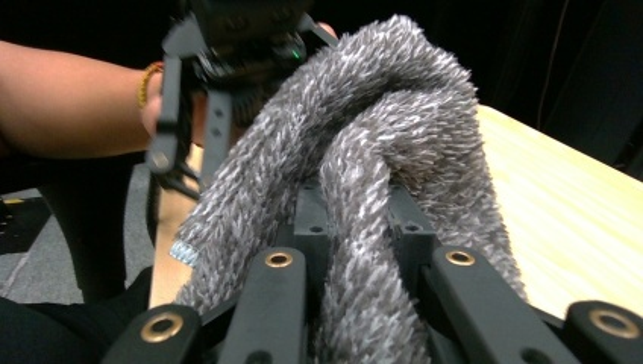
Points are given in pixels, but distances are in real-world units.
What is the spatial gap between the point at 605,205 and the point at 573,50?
105.1 centimetres

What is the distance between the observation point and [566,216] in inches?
14.40

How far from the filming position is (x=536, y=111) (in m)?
1.286

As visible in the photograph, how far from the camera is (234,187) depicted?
0.282 ft

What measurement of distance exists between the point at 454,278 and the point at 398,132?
0.039 meters

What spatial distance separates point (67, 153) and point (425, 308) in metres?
0.344

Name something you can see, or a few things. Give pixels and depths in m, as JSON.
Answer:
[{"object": "grey fuzzy cloth", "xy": [379, 152], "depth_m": 0.086}]

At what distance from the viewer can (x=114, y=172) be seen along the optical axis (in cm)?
38.1

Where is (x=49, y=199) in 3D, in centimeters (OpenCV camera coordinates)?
(-30.3, 1.8, 36.5)

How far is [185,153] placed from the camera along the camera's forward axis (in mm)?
142

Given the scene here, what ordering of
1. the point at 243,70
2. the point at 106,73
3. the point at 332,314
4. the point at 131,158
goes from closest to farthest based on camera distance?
the point at 332,314, the point at 243,70, the point at 106,73, the point at 131,158

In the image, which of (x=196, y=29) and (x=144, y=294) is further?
(x=144, y=294)

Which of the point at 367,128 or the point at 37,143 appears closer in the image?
the point at 367,128

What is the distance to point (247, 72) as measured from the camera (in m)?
0.148

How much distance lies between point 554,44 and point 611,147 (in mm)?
426

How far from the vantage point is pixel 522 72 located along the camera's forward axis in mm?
1260

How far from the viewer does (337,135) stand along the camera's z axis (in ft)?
0.292

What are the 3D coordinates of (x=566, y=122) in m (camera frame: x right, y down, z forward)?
(0.929, -0.230, 1.231)
